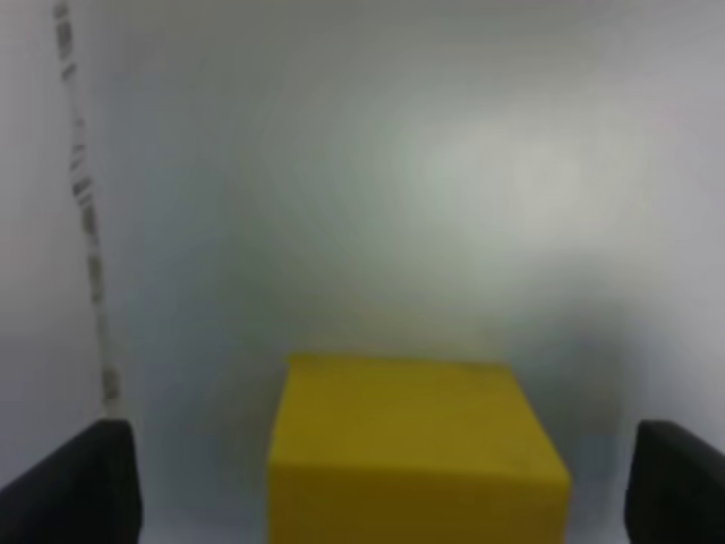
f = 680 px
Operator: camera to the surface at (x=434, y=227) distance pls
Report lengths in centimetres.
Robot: I'd estimate 13 cm.
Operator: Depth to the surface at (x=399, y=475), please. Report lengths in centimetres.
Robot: Somewhere near 10 cm.
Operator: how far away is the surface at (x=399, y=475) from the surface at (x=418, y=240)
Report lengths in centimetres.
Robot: Straight line: 5 cm.
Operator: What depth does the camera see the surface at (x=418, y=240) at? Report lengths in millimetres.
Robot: 129 mm.
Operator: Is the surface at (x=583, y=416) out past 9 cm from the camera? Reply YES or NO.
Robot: YES.
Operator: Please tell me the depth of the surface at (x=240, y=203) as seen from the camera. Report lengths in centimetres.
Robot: It's roughly 13 cm from the lens.
